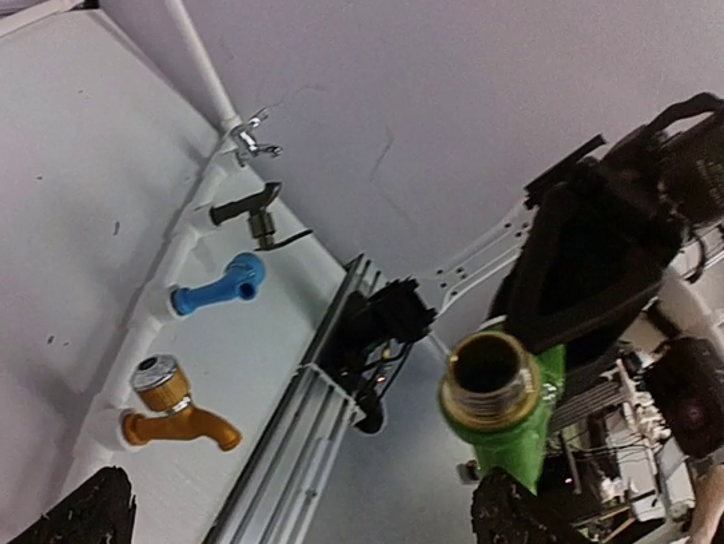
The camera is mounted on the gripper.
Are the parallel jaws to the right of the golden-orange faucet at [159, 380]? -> yes
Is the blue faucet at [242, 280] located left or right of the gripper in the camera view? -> left
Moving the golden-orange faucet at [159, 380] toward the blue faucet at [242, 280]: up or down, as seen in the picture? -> up
